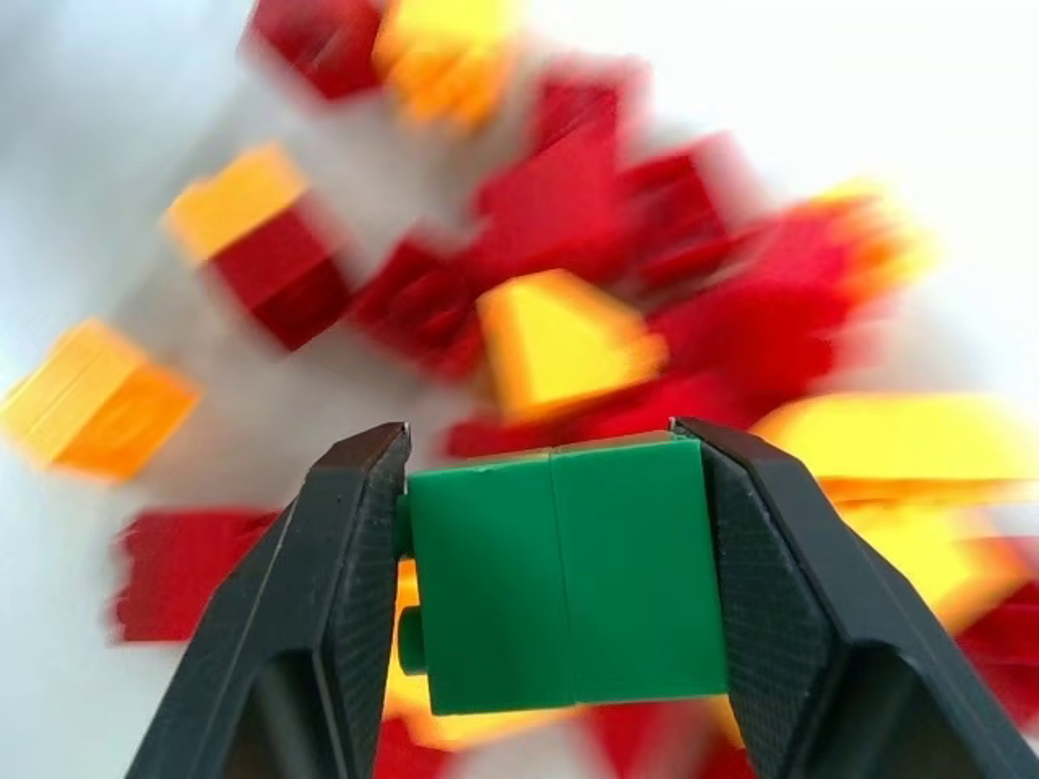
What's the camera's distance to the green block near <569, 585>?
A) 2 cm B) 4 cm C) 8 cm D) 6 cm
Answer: C)
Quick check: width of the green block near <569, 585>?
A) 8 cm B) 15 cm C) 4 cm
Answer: C)
